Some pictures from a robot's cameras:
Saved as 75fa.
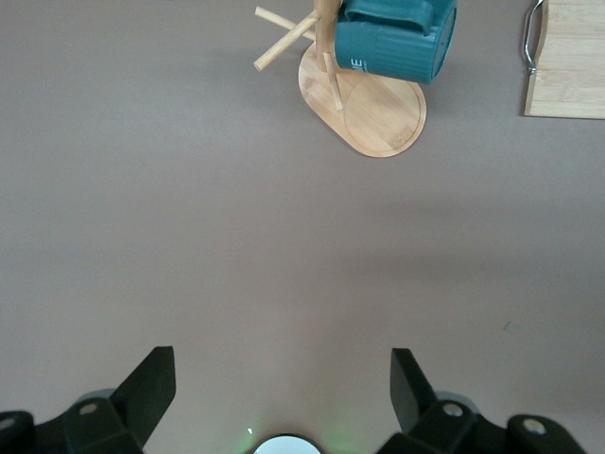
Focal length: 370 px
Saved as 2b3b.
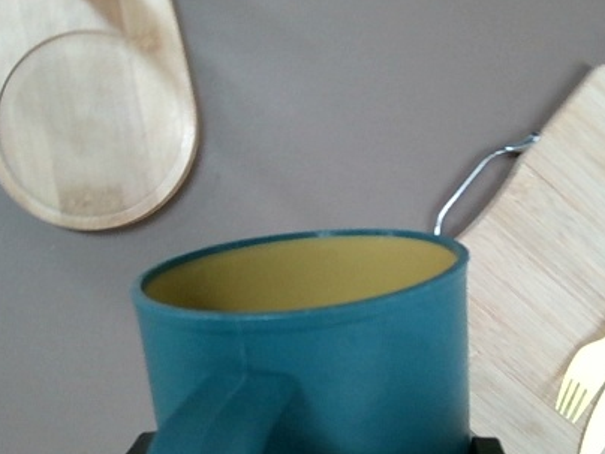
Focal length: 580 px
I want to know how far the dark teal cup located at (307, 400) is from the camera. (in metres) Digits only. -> 0.111
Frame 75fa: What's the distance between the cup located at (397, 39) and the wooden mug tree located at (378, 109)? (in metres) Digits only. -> 0.250
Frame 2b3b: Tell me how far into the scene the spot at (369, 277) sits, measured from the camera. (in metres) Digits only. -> 0.170
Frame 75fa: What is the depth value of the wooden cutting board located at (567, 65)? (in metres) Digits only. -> 0.546
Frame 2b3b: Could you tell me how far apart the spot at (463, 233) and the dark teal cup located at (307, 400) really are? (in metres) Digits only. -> 0.282
